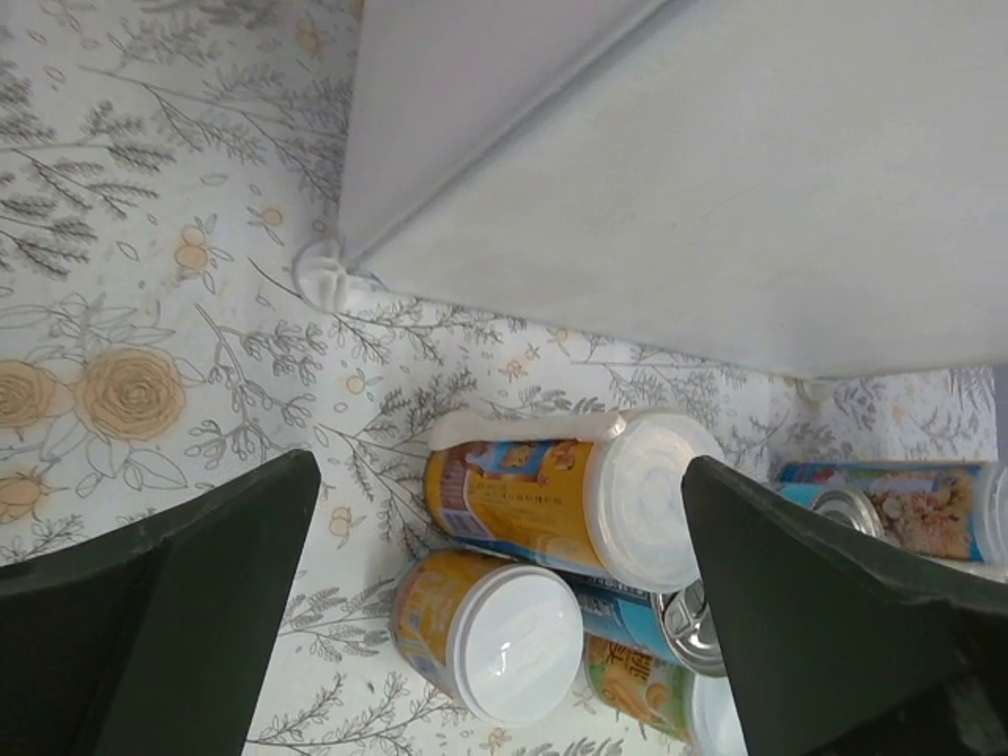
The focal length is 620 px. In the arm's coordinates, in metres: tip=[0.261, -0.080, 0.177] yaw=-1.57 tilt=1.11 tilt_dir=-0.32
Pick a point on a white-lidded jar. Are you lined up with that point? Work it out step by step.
White-lidded jar: at (489, 626)
Spot straight below the gripper: (307, 468)
Offset right in the image ≈ 0.057 m
Offset up in the image ≈ -0.065 m
Image right, in the arm's axes = (cos(yaw), sin(yaw)) = (cos(-1.57), sin(-1.57)) = (0.001, -1.000)
Image up, in the arm's axes = (-sin(yaw), cos(yaw)) = (1.000, 0.001)
Move = offset right × image right + offset up × image up = 0.057 × (0.001, -1.000) + (-0.065) × (1.000, 0.001) = (-0.065, -0.057) m
Goal = tip + move = (0.261, -0.080) + (-0.065, -0.057) = (0.196, -0.137) m
Length of the move = √((-0.065)² + (-0.057)²) = 0.086 m
Lined up (within 0.02 m)? 0.086 ≥ 0.02, so no
